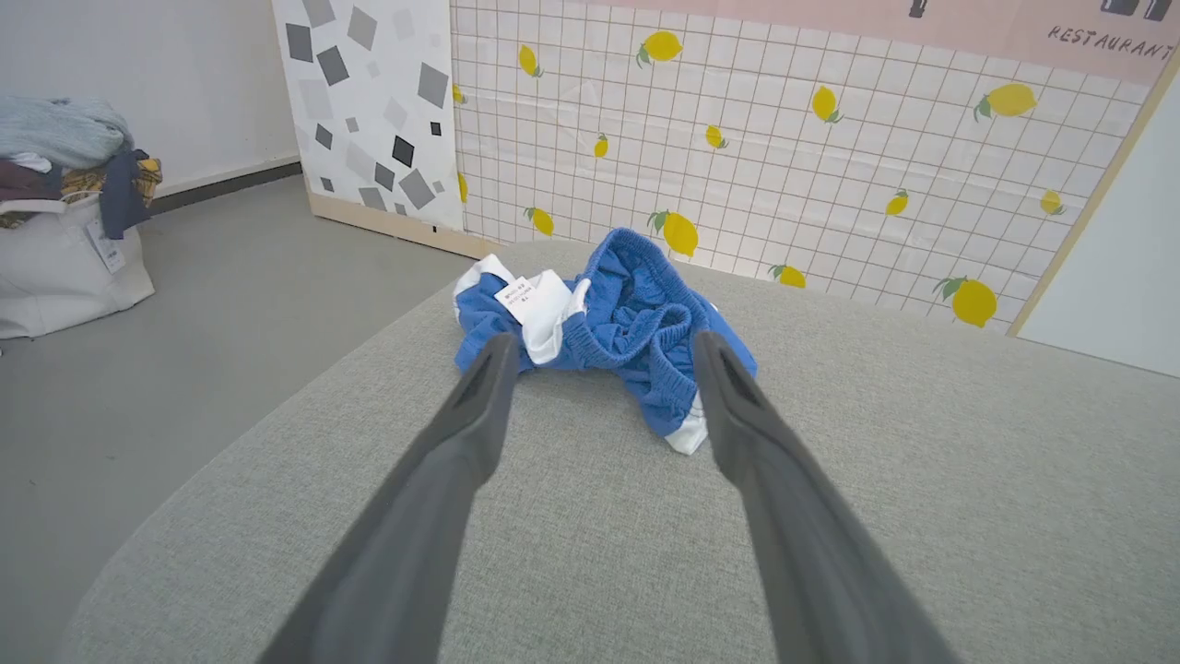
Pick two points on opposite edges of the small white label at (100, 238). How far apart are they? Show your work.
Actual size ≈ 10.8 cm
Opposite edges: (90, 222), (119, 268)
Size in the image = √((119 - 90)² + (268 - 222)²) = 54 px
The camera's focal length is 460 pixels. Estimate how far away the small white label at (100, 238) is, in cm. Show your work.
Distance = focal length × actual size / size in the image = 460 × 10.8 / 54 = 92.0 cm
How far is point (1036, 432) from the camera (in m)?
0.301
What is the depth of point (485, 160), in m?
1.115
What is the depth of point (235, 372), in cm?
88.2
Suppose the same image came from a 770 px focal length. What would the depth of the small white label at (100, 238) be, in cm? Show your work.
Distance = focal length × actual size / size in the image = 770 × 10.8 / 54 = 154.0 cm
